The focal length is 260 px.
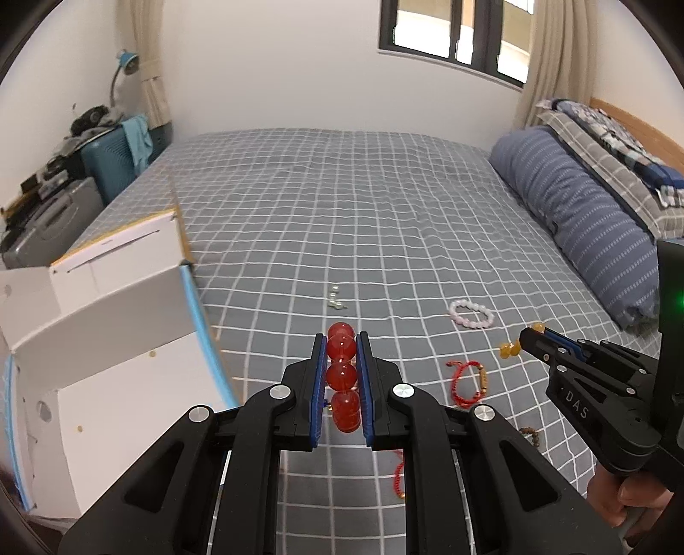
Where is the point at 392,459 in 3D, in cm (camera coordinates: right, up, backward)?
(5.6, -19.4, -23.3)

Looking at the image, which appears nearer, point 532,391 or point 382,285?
point 532,391

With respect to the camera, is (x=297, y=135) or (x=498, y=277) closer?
(x=498, y=277)

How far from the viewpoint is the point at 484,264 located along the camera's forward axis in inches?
19.63

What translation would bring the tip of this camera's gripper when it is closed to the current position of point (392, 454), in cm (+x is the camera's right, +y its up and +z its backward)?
(5.7, -15.5, -10.7)

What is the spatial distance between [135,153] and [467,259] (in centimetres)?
121.2

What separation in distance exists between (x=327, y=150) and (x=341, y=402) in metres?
0.938

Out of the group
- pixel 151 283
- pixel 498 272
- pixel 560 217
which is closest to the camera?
pixel 151 283

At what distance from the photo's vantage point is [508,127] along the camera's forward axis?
0.910 m

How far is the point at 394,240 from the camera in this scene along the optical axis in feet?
1.759

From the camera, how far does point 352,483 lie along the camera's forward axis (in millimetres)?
214

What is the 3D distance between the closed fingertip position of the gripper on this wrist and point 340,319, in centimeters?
24.4

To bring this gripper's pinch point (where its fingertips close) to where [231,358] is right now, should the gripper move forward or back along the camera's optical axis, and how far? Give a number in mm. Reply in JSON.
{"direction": "forward", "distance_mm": 183}

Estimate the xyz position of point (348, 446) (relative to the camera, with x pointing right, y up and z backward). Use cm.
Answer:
(0.9, -18.0, -24.4)

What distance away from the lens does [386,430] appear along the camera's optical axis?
2.49 inches

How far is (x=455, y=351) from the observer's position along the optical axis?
33.6cm

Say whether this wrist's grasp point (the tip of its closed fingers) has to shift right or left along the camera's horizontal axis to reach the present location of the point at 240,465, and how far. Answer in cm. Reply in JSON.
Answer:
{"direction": "left", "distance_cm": 2.2}

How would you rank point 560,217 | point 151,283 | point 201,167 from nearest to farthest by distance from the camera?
point 151,283 → point 560,217 → point 201,167

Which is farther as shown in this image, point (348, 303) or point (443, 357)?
point (348, 303)

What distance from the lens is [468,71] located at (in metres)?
0.766

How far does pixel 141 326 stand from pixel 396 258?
0.441 meters

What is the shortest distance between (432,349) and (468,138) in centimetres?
110.4

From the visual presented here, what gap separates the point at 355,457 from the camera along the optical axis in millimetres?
235

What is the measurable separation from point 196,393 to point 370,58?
3.949 feet

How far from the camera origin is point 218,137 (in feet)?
3.054

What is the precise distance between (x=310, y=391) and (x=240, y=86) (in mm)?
1240

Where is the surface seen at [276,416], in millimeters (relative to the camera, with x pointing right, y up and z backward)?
(-19, -39, -68)
